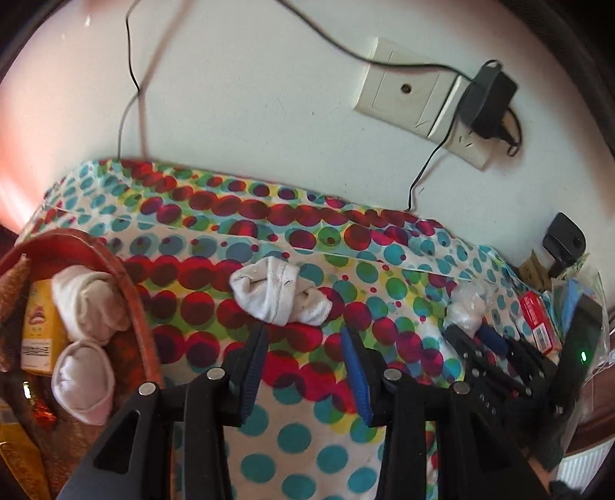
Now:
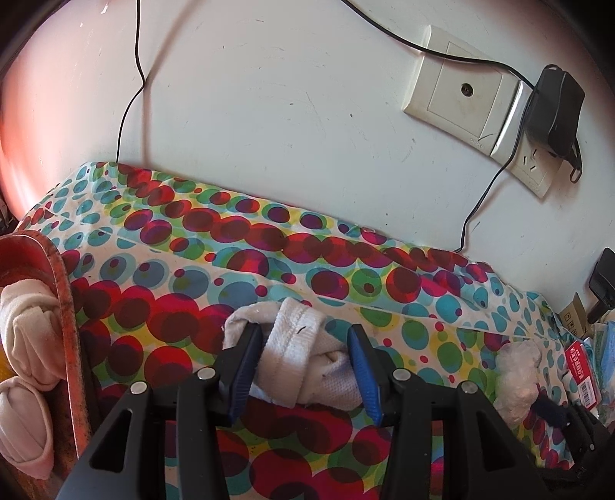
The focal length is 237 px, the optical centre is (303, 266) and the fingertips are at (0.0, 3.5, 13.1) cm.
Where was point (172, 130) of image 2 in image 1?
[167, 129]
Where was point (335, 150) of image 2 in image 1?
[301, 139]
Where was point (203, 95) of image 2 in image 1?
[193, 101]
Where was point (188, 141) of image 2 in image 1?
[183, 137]
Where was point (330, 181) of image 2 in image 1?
[299, 162]
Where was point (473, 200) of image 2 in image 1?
[415, 171]
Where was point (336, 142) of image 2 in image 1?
[302, 133]
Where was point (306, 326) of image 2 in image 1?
[290, 280]
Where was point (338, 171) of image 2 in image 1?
[304, 155]
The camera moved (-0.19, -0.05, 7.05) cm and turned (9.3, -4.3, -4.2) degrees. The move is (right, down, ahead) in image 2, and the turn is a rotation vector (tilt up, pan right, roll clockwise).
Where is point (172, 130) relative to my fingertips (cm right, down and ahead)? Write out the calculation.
In image 1: (167, 129)
Lens distortion: too large to triangulate
Estimated depth ~ 19.1 cm
Right of the camera ~ -13.9 cm
Down from the camera ~ -14.2 cm
From the fingertips = (right, down, depth) - fingertips = (-13.9, -14.2, 19.1) - (0.0, 3.5, 13.1) = (-13.9, -17.7, 6.0) cm
Would the fingertips close on that exact spot? no
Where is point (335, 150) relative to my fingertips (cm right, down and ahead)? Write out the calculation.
In image 1: (301, 139)
Lens distortion: too large to triangulate
Estimated depth ~ 18.1 cm
Right of the camera ~ 2.7 cm
Down from the camera ~ -9.7 cm
From the fingertips = (right, down, depth) - fingertips = (2.7, -9.7, 18.1) - (0.0, 3.5, 13.1) = (2.7, -13.2, 5.0) cm
Would the fingertips close on that exact spot? no
